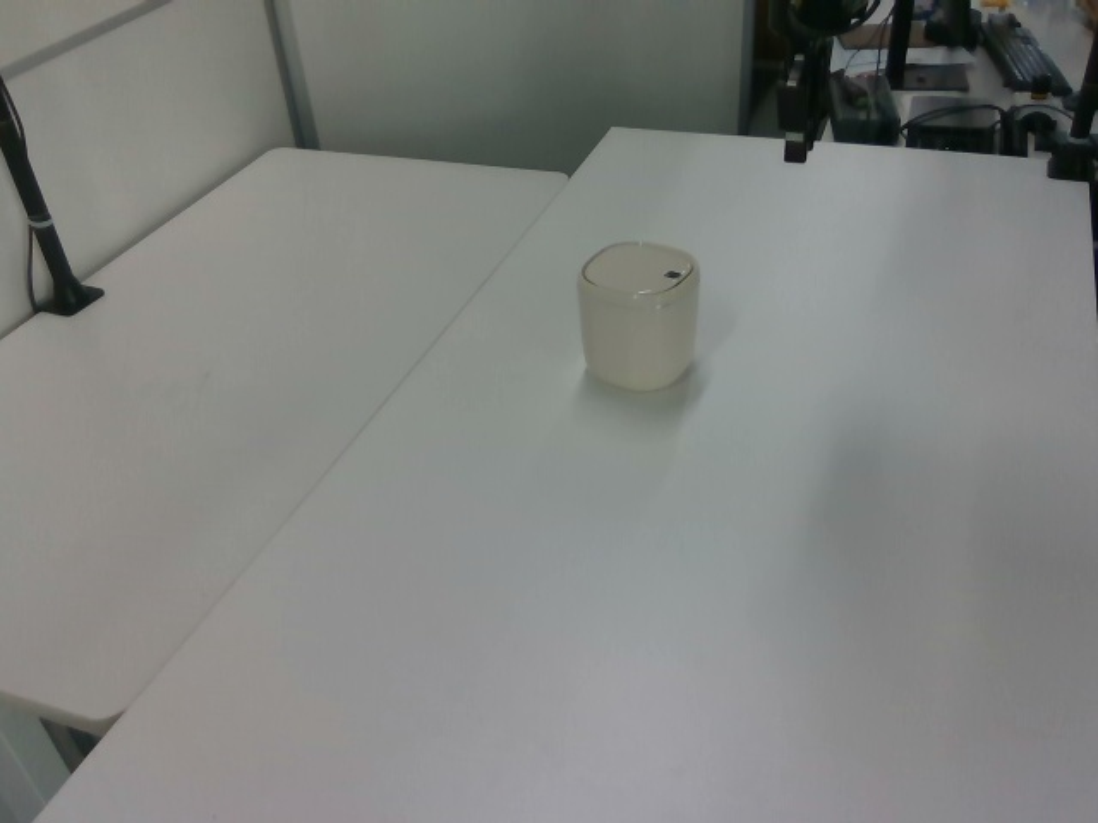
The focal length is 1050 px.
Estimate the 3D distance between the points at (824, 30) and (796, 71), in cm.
4.1
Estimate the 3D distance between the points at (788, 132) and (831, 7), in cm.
12.2
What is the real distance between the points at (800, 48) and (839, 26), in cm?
3.8
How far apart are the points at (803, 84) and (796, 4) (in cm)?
6.9
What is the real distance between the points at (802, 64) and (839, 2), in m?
0.06
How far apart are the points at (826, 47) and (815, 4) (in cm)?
7.0
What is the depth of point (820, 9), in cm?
91.7
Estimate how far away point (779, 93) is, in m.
0.94
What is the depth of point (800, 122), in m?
0.97
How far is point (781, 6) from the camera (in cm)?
92.9
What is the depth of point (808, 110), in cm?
98.3
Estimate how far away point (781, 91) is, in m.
0.94
